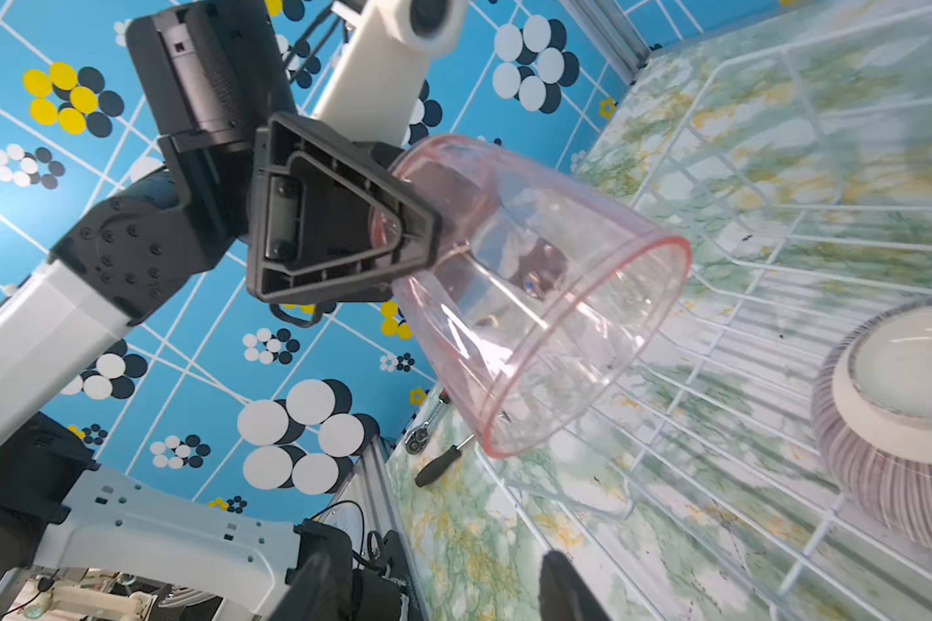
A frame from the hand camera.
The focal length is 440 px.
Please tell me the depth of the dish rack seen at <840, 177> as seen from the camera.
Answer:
about 33.6 centimetres
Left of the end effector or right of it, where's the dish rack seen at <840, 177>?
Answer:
right
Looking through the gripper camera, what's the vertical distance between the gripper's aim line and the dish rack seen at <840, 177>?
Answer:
up by 3.0 centimetres
